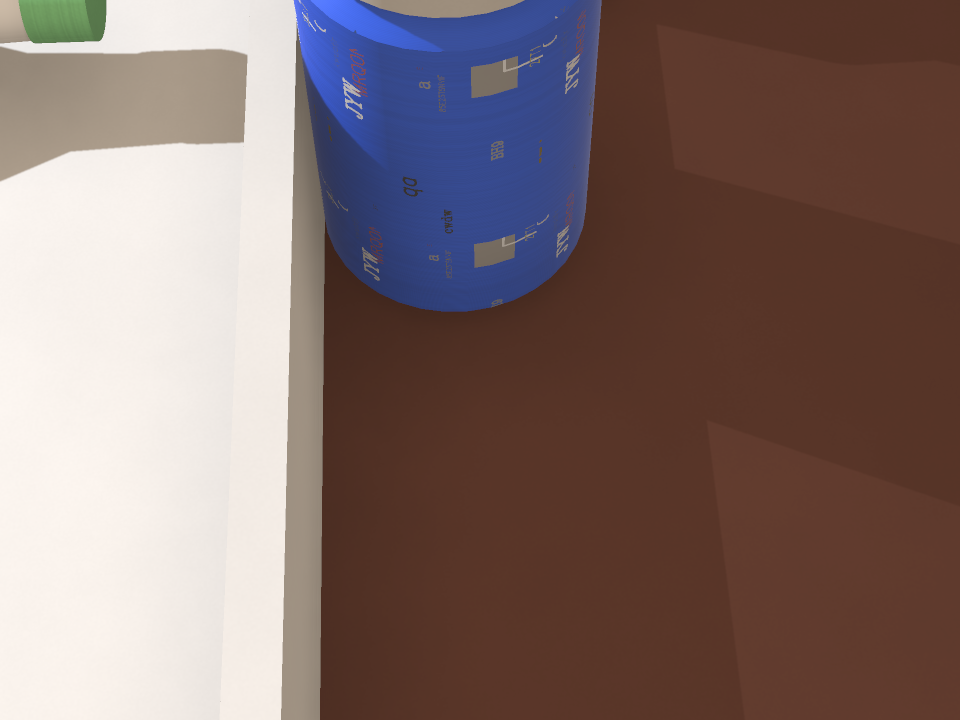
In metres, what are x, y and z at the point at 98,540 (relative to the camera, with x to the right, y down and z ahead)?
(-0.089, 0.042, 0.396)

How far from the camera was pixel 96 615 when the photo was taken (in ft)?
1.27

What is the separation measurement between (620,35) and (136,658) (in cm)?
22.2

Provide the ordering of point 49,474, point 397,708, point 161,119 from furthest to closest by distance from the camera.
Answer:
point 161,119
point 49,474
point 397,708

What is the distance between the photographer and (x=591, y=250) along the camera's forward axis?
1.452 ft

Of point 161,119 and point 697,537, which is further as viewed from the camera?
point 161,119

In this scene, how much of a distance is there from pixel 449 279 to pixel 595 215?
0.180 ft

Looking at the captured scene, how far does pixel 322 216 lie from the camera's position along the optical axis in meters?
0.44

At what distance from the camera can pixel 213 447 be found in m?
0.41

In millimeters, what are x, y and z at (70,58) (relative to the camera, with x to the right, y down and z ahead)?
(-115, -85, 475)

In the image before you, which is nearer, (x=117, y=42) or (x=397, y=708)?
(x=397, y=708)

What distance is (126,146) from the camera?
0.46 meters

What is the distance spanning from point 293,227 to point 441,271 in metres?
0.06

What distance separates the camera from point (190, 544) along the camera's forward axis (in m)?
0.40

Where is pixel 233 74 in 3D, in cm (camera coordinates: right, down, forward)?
(-6.9, -8.0, 47.1)

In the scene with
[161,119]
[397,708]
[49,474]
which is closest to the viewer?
[397,708]

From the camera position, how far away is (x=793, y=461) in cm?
40.9

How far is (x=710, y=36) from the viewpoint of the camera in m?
0.48

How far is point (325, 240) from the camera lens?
0.45 meters

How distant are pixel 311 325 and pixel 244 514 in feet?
0.27

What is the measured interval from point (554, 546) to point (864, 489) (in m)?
0.08

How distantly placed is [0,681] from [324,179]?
5.48 inches
